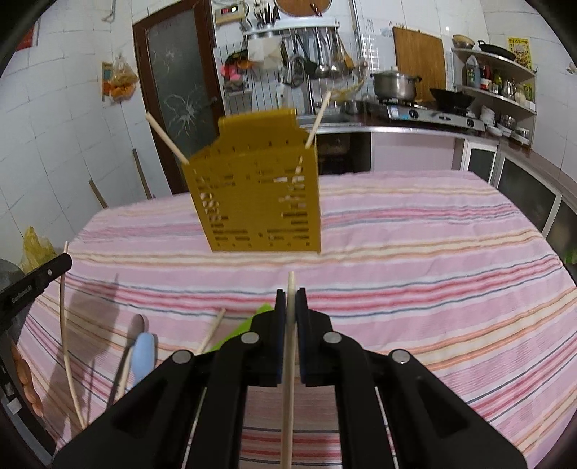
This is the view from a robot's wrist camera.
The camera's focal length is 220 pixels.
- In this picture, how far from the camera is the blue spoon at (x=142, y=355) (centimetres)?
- About 16.7 centimetres from the camera.
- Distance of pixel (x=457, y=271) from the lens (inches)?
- Pixel (x=457, y=271) sits about 8.0 inches away.
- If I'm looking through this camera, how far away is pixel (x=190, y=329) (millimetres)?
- Maybe 198 millimetres.
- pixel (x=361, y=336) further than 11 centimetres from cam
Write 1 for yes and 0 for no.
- 1
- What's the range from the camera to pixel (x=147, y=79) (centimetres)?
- I'd estimate 108.7 centimetres.
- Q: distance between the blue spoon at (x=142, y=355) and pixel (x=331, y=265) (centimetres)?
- Estimated: 23.2 centimetres.
